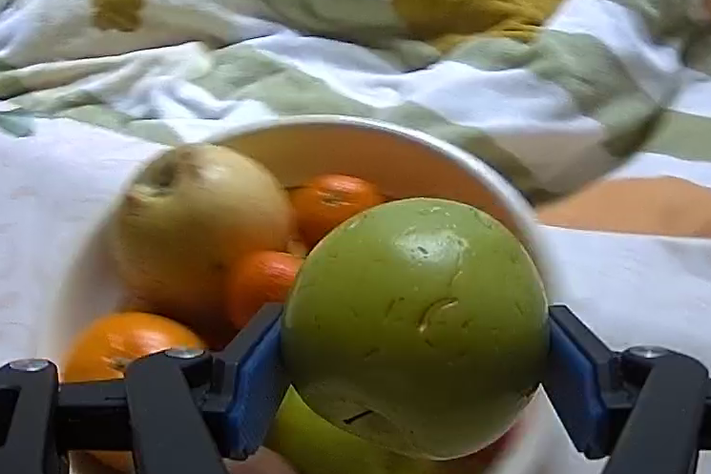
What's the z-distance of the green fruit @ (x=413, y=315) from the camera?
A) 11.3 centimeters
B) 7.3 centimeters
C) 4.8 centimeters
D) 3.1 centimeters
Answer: A)
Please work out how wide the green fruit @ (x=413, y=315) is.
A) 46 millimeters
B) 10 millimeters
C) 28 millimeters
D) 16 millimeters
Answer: A)
